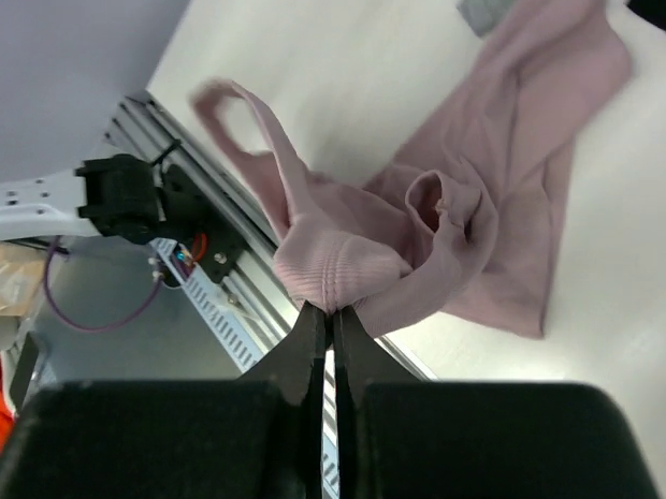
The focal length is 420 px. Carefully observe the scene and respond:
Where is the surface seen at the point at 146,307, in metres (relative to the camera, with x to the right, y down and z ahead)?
(-0.275, 0.086, 0.619)

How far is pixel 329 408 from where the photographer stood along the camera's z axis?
0.289ft

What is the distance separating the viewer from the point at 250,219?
0.54 m

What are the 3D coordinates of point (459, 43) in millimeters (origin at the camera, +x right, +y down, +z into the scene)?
(121, -198, 402)

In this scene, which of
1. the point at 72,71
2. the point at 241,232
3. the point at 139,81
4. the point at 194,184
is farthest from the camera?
the point at 139,81

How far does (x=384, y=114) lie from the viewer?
0.44 metres

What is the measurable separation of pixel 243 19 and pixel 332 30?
0.17 meters

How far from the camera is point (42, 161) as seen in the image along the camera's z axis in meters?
0.70

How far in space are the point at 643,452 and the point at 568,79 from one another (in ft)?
0.95

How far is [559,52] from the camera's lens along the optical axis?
350 mm

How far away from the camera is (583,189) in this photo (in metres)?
0.33

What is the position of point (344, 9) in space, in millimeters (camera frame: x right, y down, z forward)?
(13, -278, 483)

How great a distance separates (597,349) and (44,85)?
786 mm

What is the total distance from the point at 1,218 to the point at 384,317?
1.439ft

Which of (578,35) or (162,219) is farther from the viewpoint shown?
(162,219)

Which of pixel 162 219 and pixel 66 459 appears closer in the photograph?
pixel 66 459

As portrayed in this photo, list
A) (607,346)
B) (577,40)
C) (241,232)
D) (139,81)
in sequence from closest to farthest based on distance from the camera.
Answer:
(607,346) → (577,40) → (241,232) → (139,81)

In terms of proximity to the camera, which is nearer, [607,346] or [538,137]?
[607,346]

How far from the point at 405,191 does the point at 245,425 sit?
0.37 meters

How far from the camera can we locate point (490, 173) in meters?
0.36

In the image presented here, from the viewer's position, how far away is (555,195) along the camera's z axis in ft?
1.11

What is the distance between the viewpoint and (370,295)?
14.9 centimetres

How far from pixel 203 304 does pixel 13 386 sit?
1.869 feet
